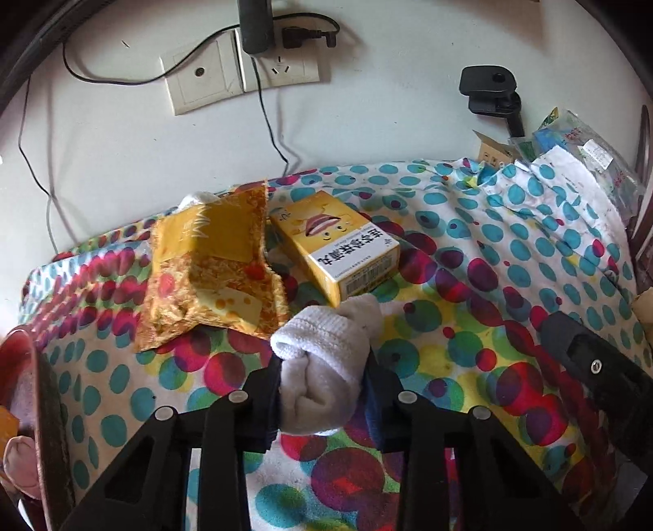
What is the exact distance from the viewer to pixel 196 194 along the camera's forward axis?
199 mm

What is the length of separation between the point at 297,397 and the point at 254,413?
0.02 m

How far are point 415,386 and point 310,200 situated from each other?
0.15 meters

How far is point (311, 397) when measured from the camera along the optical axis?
0.09 meters

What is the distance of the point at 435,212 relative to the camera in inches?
8.28

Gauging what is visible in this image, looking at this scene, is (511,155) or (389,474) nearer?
(389,474)

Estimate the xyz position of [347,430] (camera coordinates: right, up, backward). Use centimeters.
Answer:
(1.2, -7.3, -10.8)

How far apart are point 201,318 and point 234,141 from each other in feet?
0.74

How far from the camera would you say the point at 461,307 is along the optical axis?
14.3cm

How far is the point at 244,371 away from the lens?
0.13 m

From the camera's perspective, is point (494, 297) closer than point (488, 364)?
No

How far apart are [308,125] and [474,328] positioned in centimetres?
27.2

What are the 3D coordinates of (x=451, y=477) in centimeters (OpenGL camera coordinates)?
(6.4, -9.6, -8.2)

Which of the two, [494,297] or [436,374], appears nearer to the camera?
[436,374]

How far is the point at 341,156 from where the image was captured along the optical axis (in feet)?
0.97

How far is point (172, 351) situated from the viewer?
0.475ft

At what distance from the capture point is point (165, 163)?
24.3 cm

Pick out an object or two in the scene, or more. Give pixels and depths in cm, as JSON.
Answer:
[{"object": "yellow box", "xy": [339, 245], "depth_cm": 15.1}, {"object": "yellow snack packet", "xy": [208, 266], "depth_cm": 13.4}]
